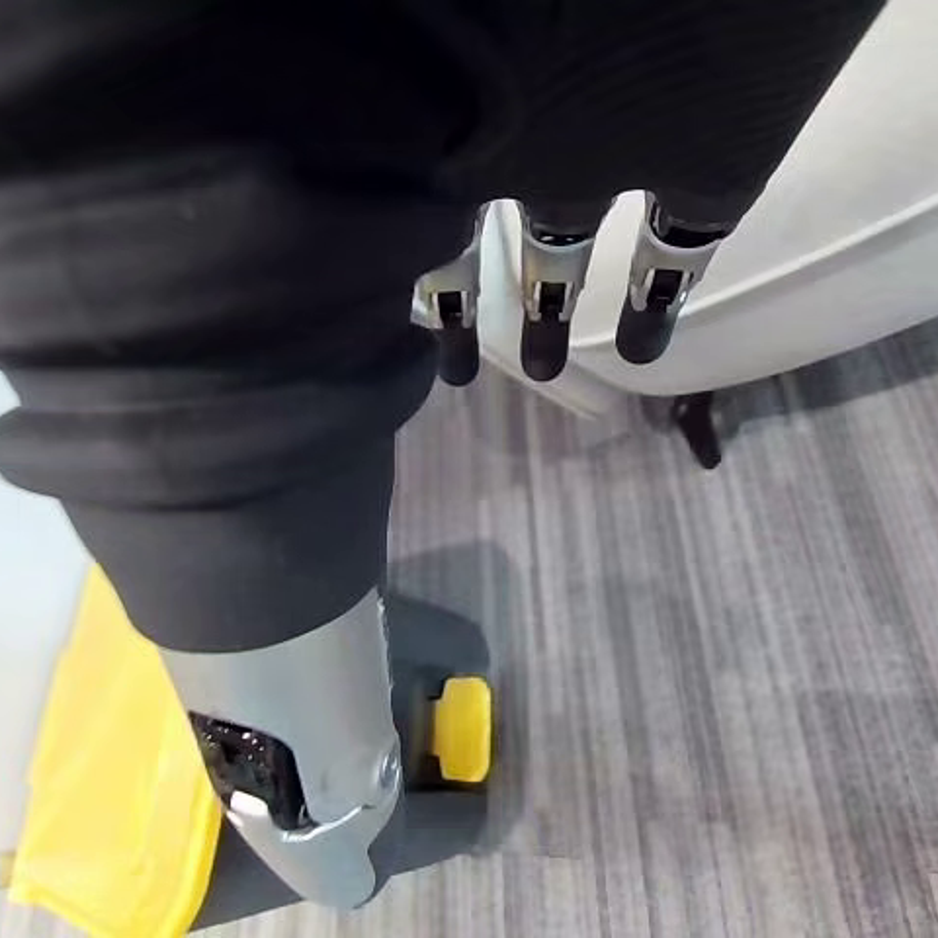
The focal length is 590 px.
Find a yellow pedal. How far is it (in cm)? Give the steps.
Location: (464, 708)
Endpoints: (432, 729), (491, 729)
Apparent span = 491 - 432 = 59 px
Physical span ~ 7.5 cm
Distance = focal length * physical span / apparent span = 590 * 7.5 / 59 = 75.0 cm
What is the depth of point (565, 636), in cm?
74.7
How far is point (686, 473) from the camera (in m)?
0.71
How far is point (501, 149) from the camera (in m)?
0.06
